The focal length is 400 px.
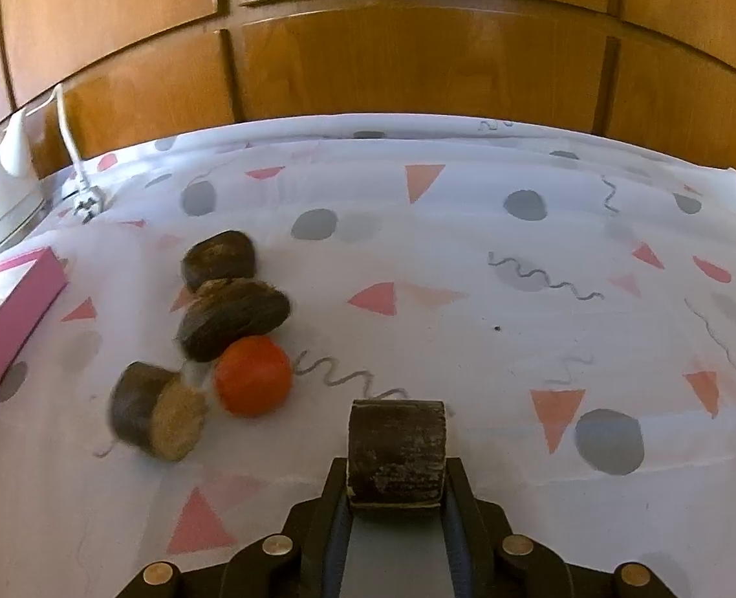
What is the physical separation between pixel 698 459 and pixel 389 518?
0.414 feet

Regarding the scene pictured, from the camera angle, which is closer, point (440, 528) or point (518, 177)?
point (440, 528)

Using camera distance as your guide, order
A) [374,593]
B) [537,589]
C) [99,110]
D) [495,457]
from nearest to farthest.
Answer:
[537,589] → [374,593] → [495,457] → [99,110]

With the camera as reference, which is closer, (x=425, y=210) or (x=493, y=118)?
(x=425, y=210)

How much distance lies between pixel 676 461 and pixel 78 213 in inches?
18.96

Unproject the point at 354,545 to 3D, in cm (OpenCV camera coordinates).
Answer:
(-0.5, 7.3, 10.2)

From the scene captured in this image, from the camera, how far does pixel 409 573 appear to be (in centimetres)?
9.4

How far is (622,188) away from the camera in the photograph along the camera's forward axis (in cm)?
23.3

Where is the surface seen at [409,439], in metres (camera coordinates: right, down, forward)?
(0.011, 0.036, 0.097)

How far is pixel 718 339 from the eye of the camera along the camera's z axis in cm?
15.7

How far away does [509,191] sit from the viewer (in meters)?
0.249

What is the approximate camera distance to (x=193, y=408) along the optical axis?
0.131 m

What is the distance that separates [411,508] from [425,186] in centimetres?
20.7

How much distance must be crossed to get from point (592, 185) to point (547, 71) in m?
0.178

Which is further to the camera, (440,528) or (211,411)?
(211,411)

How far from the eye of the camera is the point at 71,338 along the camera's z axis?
0.184 metres

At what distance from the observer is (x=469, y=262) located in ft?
0.696

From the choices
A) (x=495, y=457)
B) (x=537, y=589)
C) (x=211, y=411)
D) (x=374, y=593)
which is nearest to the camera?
(x=537, y=589)

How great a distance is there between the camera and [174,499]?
0.376 ft

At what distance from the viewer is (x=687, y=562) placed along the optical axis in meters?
0.078

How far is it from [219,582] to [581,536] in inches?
4.18

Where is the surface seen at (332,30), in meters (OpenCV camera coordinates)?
(-0.039, -0.271, 0.332)

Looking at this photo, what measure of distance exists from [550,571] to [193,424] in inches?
4.90
